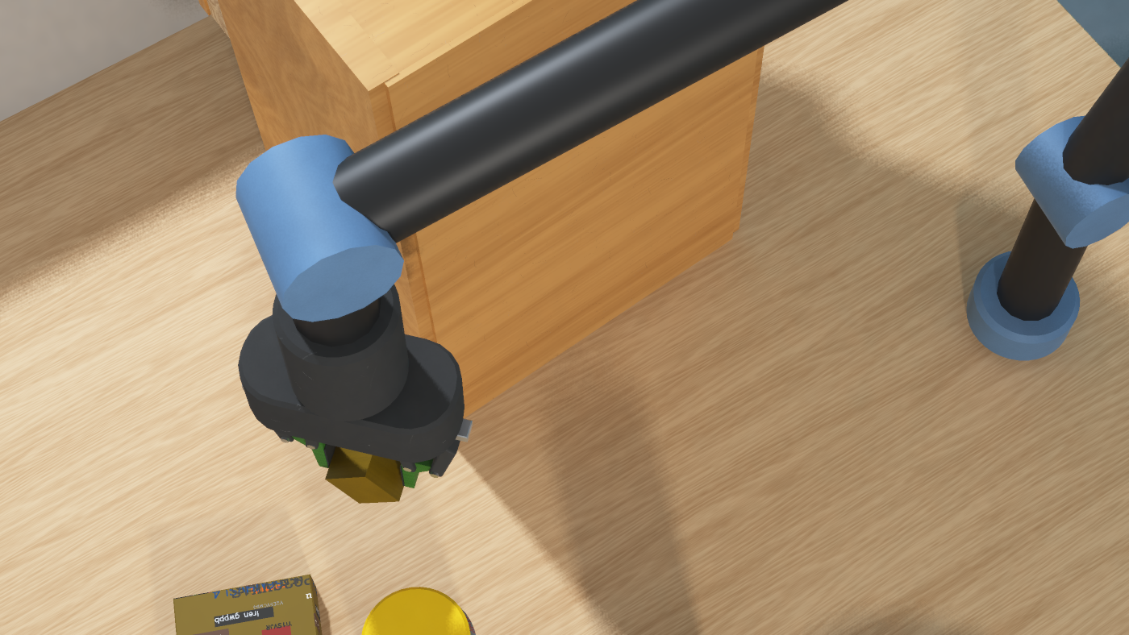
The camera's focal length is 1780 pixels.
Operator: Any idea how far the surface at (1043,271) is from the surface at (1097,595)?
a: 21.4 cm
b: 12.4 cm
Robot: a: 21.4 cm
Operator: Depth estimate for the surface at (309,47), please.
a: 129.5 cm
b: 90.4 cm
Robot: b: 90.4 cm
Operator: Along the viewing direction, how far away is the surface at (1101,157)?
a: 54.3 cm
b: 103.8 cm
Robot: b: 103.8 cm
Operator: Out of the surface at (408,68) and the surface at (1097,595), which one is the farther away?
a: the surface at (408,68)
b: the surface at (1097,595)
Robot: b: the surface at (1097,595)
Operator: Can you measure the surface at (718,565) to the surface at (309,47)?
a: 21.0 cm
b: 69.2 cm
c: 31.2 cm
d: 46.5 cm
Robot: d: 46.5 cm
